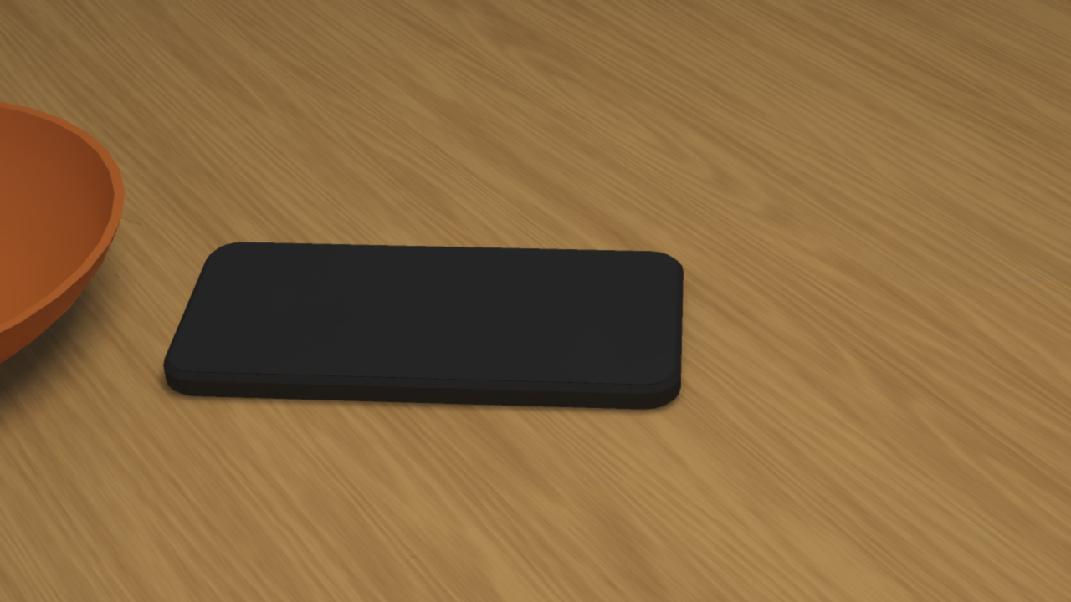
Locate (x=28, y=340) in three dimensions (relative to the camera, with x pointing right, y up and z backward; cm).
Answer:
(-13.7, -1.1, -48.1)

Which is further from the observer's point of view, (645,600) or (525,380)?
(525,380)

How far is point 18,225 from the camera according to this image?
553 mm

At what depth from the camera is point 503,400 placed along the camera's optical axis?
48.5cm

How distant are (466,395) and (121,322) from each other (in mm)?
112

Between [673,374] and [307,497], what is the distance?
0.10 metres

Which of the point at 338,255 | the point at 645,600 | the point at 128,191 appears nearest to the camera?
the point at 645,600

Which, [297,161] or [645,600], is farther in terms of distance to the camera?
[297,161]

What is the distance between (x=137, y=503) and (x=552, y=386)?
11.3cm

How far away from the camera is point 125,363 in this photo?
20.03 inches

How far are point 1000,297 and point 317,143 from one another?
0.766 feet

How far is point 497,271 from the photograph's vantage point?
1.732 feet

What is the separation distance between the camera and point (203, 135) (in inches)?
24.29

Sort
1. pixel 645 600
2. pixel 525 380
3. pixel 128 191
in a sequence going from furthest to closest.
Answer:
pixel 128 191
pixel 525 380
pixel 645 600

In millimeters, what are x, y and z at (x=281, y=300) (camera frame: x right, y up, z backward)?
(-74, 0, -518)

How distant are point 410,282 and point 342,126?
11.4cm

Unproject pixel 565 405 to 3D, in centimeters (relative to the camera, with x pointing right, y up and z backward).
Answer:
(0.8, -2.8, -48.5)

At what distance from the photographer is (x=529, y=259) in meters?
0.53

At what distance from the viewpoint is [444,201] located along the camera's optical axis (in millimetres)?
577

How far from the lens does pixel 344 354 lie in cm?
49.6

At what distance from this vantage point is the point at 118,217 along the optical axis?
0.51 meters

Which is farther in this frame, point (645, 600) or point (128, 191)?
point (128, 191)

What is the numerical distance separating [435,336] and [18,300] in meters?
0.13
